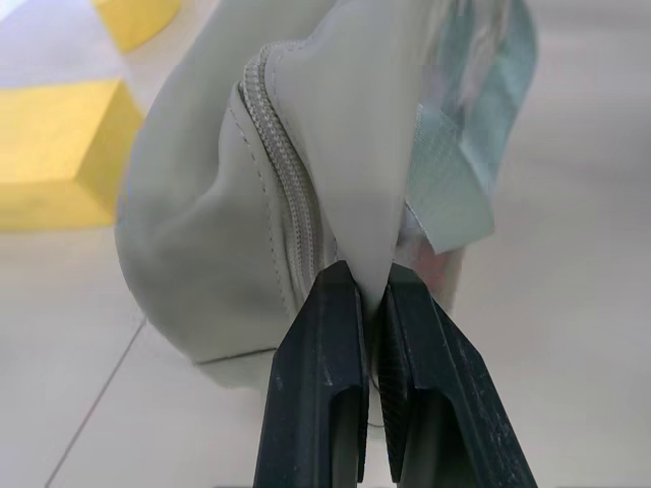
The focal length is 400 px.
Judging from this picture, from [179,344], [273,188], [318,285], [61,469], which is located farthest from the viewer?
[61,469]

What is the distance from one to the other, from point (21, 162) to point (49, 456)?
18.5cm

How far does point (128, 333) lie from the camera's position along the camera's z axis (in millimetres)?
239

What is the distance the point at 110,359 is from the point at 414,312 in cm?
22.2

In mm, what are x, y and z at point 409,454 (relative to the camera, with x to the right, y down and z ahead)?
(14, 35, 67)

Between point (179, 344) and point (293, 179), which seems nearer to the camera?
point (293, 179)

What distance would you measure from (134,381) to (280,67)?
20.3cm

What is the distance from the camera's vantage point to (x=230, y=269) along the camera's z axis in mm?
109

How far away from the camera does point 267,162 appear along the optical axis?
92mm

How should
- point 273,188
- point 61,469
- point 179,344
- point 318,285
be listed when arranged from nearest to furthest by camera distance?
1. point 318,285
2. point 273,188
3. point 179,344
4. point 61,469

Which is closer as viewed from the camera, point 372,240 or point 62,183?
point 372,240

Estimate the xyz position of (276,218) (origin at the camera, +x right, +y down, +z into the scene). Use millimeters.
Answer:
(-12, -7, 98)

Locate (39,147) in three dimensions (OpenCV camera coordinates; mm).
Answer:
(-195, -67, 267)

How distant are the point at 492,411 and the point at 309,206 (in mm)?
57

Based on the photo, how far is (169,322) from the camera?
0.122 meters

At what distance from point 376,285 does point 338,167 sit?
25 mm

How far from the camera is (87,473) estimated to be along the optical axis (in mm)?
201

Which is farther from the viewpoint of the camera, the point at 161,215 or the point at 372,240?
the point at 161,215

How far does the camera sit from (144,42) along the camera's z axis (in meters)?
0.419

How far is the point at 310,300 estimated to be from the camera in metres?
0.071

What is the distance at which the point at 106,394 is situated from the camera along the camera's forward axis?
221 millimetres

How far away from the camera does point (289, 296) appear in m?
0.110
